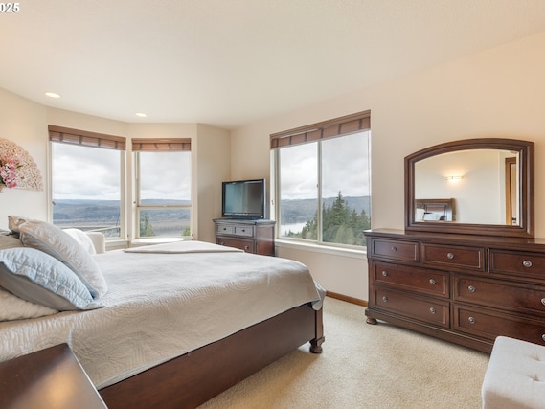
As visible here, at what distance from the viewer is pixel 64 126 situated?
3.85 meters

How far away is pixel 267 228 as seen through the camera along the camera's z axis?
13.0ft

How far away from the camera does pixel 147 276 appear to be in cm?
182

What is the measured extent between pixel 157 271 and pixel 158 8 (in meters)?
1.78

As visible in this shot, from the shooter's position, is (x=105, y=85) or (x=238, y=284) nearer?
(x=238, y=284)

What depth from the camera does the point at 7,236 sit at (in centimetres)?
139

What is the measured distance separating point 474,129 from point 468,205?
685 mm

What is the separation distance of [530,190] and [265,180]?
120 inches

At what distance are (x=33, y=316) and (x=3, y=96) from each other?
10.7 feet

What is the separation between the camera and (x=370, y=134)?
124 inches

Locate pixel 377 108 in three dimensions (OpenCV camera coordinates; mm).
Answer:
(1195, -1081, 3023)

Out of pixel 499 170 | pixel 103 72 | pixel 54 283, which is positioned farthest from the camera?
pixel 103 72

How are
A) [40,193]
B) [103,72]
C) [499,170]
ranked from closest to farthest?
[499,170] → [103,72] → [40,193]

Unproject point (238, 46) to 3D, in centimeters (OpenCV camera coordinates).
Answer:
(-28, -131, 226)

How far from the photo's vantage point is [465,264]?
2.10 metres

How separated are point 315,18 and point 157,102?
2.45 m

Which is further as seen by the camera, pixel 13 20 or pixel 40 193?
pixel 40 193

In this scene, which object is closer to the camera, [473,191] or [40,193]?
[473,191]

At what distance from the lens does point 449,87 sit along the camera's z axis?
251 cm

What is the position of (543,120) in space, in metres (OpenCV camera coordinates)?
(2.17, -0.67, 2.09)

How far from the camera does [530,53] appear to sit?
211 centimetres

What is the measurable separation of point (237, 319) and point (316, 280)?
7.20 feet

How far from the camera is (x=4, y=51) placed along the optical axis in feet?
7.79
